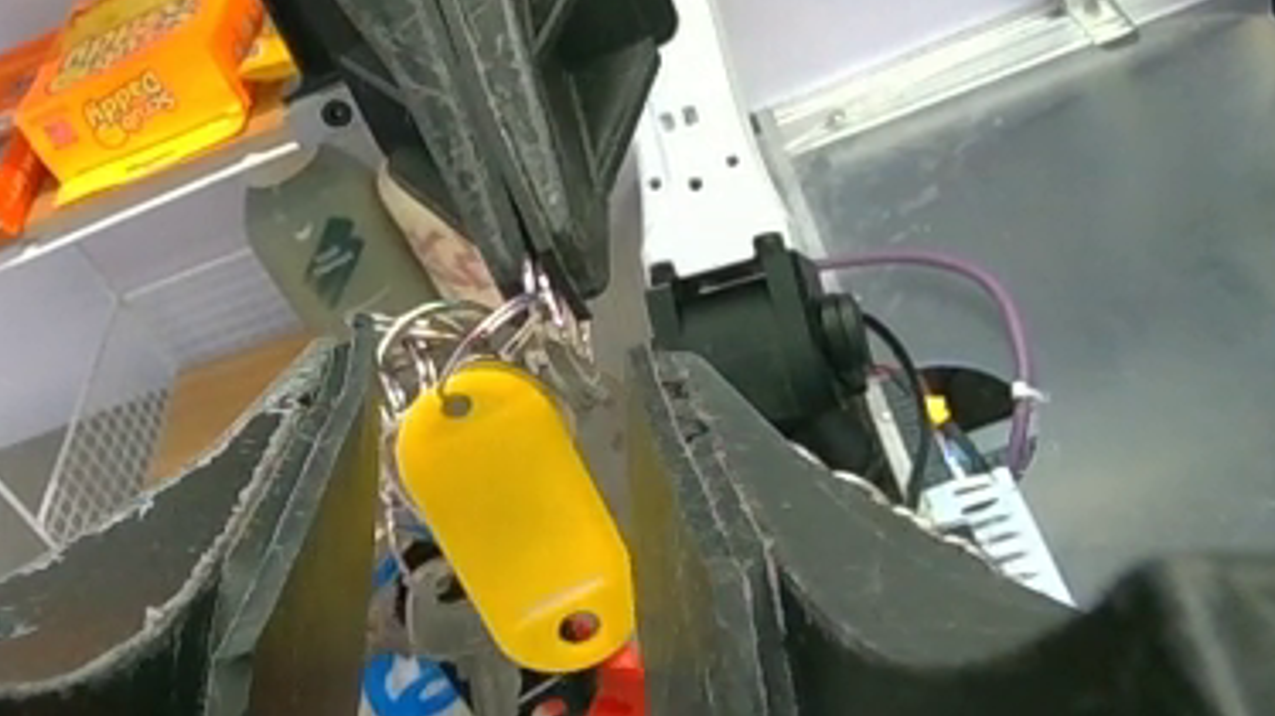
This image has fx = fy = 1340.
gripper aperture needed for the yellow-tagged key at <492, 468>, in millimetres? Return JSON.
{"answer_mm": 21}

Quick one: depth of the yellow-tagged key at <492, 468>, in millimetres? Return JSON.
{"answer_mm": 169}

